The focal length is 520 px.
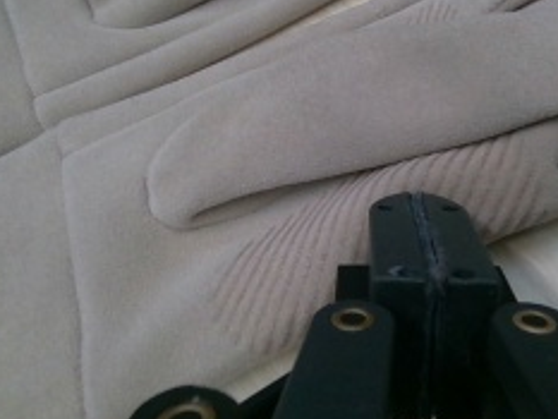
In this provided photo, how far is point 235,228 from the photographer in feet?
0.381

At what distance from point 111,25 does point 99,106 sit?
1.30 inches

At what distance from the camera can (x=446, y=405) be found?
73 millimetres

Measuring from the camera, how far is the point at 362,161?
0.103 metres

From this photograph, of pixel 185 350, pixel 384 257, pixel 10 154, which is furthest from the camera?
pixel 10 154

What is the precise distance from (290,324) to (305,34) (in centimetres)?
9.9

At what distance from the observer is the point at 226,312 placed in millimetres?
101

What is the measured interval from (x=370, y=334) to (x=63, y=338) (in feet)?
0.239

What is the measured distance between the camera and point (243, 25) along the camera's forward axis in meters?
0.166

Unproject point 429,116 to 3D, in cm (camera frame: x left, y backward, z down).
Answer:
(-2.9, -9.6, -1.8)

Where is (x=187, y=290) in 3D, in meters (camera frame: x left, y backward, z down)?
(0.017, -0.107, 0.016)

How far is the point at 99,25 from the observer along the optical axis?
0.186m

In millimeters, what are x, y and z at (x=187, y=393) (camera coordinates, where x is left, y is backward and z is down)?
(10, -62, 21)

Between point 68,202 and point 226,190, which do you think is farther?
point 68,202

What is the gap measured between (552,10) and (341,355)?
7.9cm

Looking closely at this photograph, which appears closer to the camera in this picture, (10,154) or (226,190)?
(226,190)

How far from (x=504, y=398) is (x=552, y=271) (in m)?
0.053

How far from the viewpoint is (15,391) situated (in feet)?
0.356

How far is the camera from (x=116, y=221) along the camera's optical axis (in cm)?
12.9

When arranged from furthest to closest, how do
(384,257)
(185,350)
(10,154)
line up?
(10,154) → (185,350) → (384,257)

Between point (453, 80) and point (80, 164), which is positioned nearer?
point (453, 80)

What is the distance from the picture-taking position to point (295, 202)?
113 millimetres

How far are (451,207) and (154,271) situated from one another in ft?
0.210
